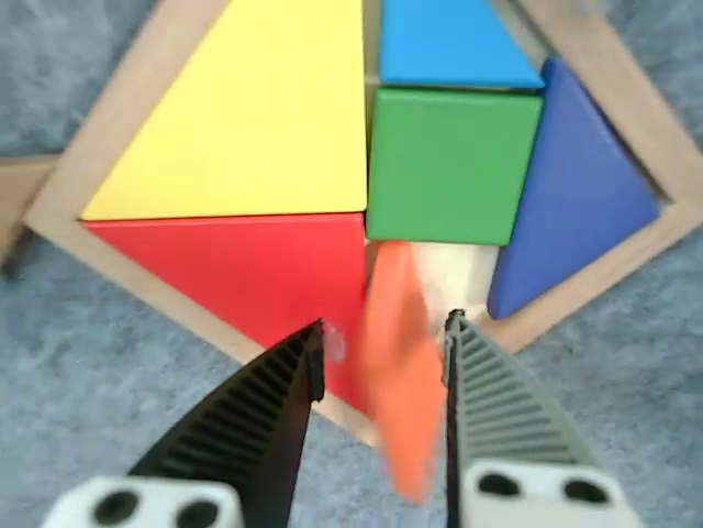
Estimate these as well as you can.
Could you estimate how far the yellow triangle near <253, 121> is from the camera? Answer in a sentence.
The z-distance from the camera to the yellow triangle near <253, 121> is 10.6 cm.
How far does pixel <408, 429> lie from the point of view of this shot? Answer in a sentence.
The z-distance from the camera to pixel <408, 429> is 13.5 cm.
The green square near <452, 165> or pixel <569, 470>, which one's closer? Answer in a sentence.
Of pixel <569, 470> and the green square near <452, 165>, the one in front from the camera's view is pixel <569, 470>.
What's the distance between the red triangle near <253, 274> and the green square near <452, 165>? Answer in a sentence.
distance from the red triangle near <253, 274> to the green square near <452, 165> is roughly 5.6 cm
